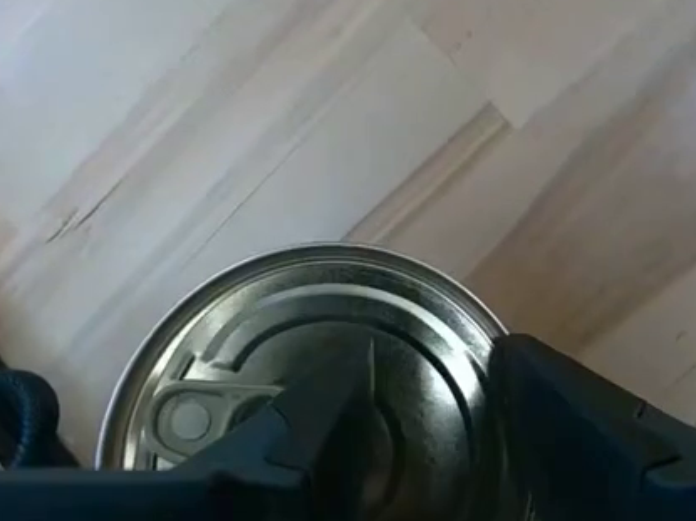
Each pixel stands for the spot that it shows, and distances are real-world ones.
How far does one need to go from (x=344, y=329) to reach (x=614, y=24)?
0.339 ft

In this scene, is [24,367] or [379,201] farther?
[24,367]

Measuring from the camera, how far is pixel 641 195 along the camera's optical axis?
13.2 cm

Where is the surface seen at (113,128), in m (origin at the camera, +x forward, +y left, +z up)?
(0.173, 0.071, 0.041)

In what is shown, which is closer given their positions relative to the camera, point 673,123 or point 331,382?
point 331,382

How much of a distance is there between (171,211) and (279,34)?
0.200ft

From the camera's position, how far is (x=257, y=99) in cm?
16.0

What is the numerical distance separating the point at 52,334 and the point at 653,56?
0.193 meters

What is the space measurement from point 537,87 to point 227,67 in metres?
0.088

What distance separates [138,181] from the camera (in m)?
0.171

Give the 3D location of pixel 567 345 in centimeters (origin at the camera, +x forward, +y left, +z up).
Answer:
(13.8, -5.8, -2.2)

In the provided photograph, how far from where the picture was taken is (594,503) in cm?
6.7

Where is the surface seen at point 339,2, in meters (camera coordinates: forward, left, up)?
(0.153, 0.002, 0.072)

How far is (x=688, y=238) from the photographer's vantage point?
0.129 metres

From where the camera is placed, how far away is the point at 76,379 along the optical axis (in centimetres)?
17.9

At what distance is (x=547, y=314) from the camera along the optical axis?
13.9cm

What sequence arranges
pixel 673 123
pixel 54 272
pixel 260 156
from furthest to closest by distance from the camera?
pixel 54 272, pixel 260 156, pixel 673 123

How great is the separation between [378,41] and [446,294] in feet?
0.260

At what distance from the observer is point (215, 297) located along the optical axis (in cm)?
11.6

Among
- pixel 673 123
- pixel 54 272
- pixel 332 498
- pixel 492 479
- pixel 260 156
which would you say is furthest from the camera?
pixel 54 272

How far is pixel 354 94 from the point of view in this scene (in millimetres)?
152

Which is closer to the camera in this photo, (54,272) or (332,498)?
(332,498)

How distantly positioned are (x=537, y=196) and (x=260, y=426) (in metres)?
0.100
